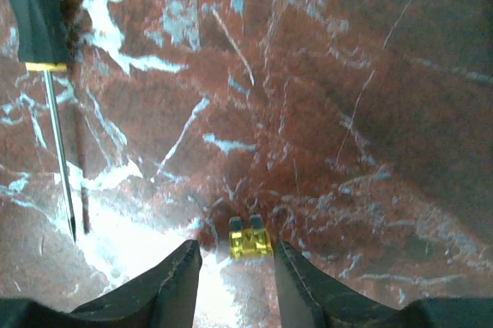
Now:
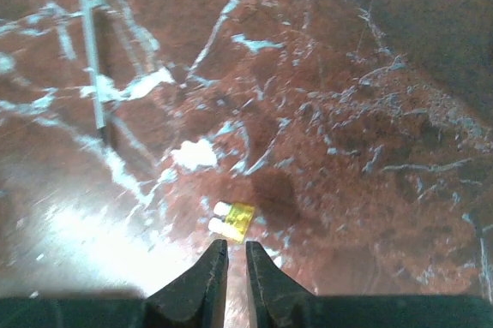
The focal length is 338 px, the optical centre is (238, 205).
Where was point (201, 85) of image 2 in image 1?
[170, 180]
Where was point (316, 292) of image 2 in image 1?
out of view
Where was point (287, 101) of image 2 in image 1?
[259, 203]
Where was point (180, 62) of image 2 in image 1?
[149, 157]
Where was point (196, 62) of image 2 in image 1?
[166, 159]
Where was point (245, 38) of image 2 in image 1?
[216, 138]
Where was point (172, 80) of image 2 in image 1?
[141, 174]
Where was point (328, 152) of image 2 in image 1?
[302, 255]
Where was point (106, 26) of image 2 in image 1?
[77, 118]
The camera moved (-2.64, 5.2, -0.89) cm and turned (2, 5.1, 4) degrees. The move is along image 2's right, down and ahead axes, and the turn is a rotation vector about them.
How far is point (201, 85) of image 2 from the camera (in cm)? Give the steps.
Same point in image 1: (170, 180)
Lens distortion: small
Without the rotation = (170, 180) rotated by (-2, -5.1, -4) degrees = (137, 197)
Parallax in y = 197 - 85 = 112 px
Pixels from centre = 197 - 205 = -8 px
Depth = (focal length * move down - pixels from centre * move ahead) / parallax = (338 * 5.2 - (-8) * (-0.89)) / 112 = (1757.6 - 7.12) / 112 = 1750.48 / 112 = 15.6 cm
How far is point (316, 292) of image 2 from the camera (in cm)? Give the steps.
Same point in image 1: out of view, so can't triangulate
Estimated depth: about 18.4 cm
